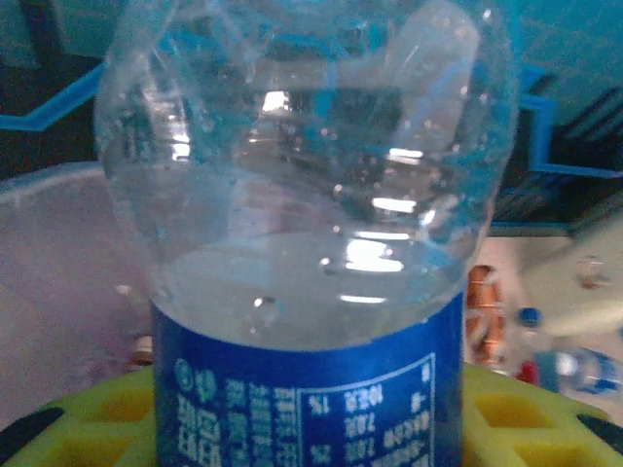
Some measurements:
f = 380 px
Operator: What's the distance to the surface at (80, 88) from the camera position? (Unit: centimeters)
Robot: 31.9 centimeters
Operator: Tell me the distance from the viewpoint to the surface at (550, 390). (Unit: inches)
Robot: 2.8 inches
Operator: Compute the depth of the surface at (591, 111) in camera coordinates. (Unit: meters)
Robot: 0.479 meters
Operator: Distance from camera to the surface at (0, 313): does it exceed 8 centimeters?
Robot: yes
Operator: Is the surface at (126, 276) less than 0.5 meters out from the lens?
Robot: yes
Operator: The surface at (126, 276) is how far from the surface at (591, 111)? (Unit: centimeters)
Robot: 56.4 centimeters
